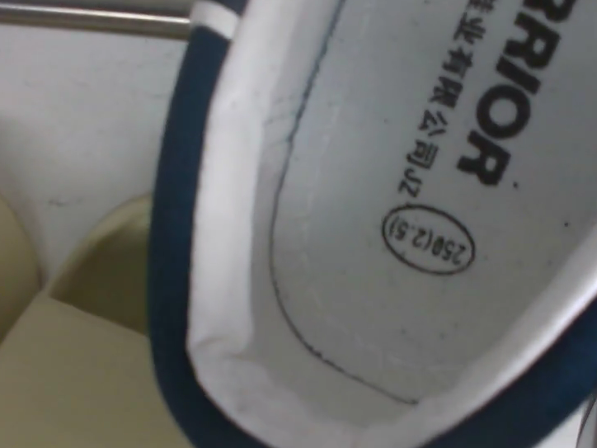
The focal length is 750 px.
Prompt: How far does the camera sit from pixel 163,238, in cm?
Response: Close to 8.9 cm.

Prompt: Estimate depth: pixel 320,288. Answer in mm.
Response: Approximately 130 mm.

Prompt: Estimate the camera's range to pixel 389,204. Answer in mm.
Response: Depth: 132 mm.

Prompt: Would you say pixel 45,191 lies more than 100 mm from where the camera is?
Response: yes

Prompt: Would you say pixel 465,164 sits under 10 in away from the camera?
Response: yes

